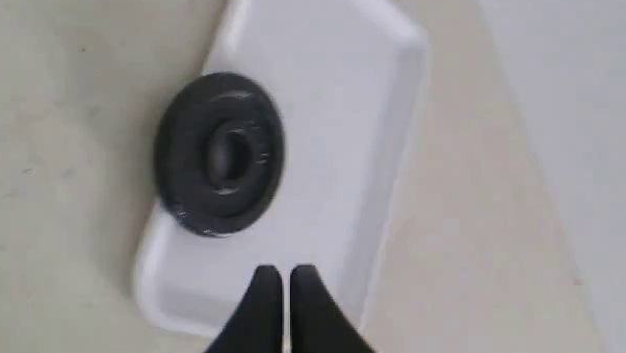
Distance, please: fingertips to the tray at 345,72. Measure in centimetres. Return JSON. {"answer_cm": 29}
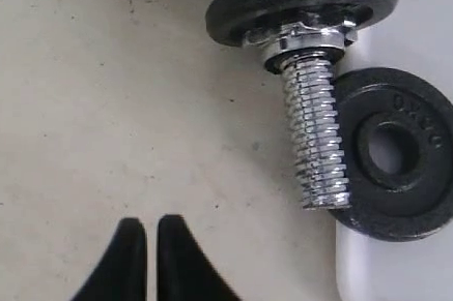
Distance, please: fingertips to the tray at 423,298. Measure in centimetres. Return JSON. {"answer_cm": 22}
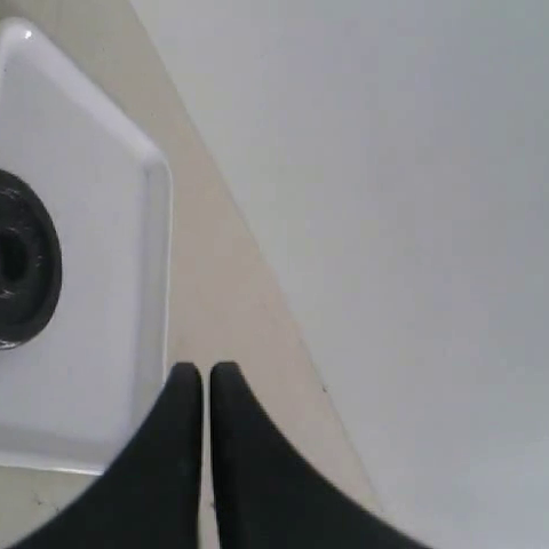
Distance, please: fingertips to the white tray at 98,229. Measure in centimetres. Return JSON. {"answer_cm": 30}
